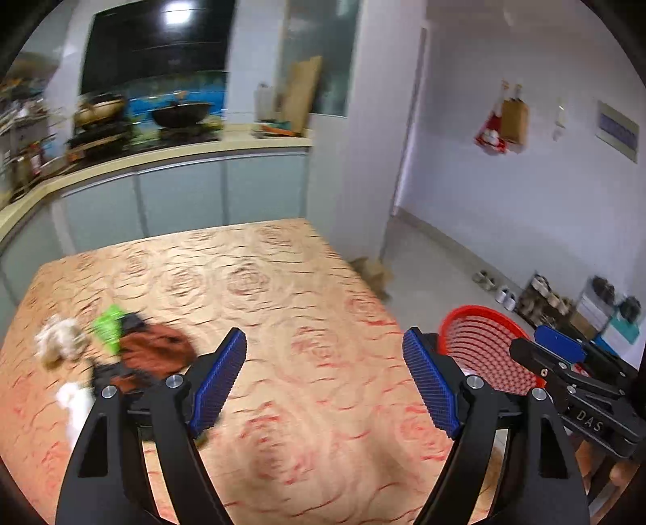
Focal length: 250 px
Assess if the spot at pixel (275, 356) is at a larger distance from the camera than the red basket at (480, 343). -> No.
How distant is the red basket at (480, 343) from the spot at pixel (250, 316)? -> About 39.6 cm.
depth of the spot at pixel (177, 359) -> About 20.7 cm.
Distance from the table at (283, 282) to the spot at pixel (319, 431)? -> About 21.4 cm.
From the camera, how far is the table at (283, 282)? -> About 35.4 cm.
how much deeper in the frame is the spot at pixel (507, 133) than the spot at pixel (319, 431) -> About 101.9 cm.
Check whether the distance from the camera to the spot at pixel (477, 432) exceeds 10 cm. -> No.
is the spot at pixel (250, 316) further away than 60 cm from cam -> No.
